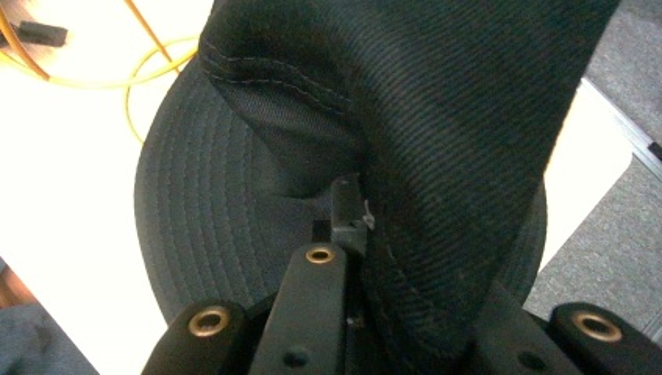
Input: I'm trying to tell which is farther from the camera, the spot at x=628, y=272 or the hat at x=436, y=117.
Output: the spot at x=628, y=272
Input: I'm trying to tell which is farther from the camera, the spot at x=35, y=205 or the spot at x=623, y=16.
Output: the spot at x=623, y=16
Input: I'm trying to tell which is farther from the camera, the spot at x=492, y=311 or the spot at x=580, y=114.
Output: the spot at x=580, y=114
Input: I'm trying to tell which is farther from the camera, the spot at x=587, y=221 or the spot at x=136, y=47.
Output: the spot at x=587, y=221
